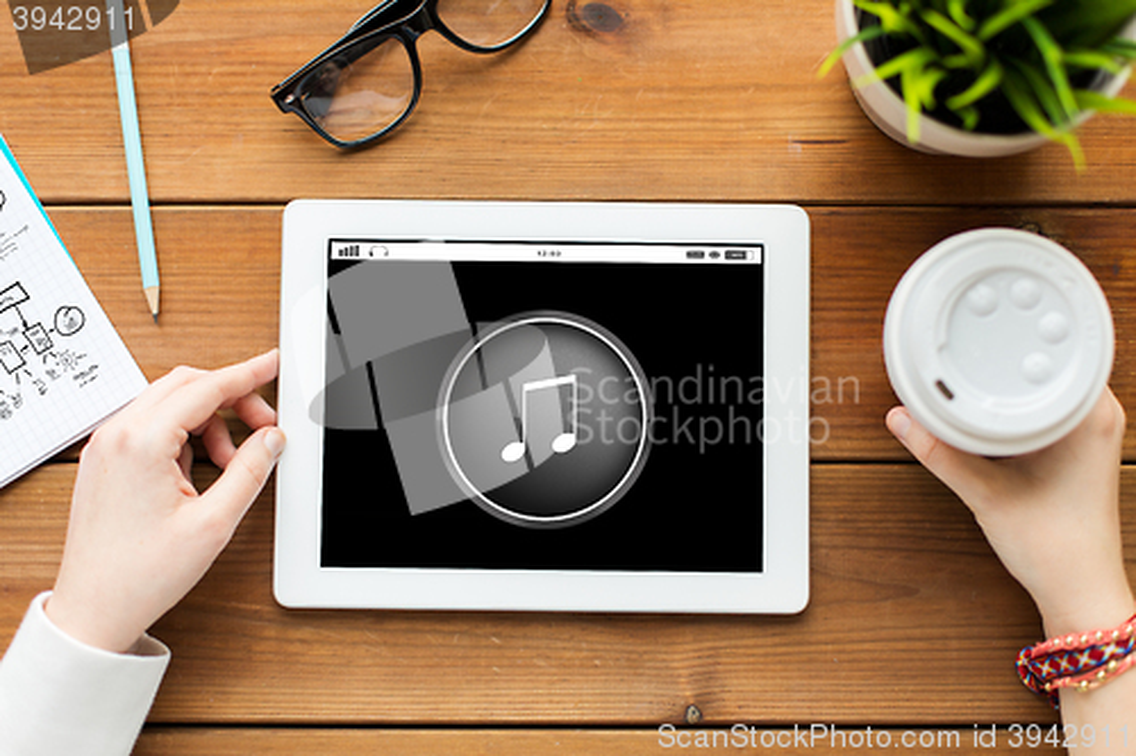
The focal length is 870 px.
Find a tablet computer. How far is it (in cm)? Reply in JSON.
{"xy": [544, 405], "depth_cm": 38.9}
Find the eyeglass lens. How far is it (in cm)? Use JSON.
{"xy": [360, 89], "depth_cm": 40.0}
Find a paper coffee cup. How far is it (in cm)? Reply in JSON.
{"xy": [998, 341], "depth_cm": 33.7}
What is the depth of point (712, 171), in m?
0.401
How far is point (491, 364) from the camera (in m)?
0.389
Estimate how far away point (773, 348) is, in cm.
39.0
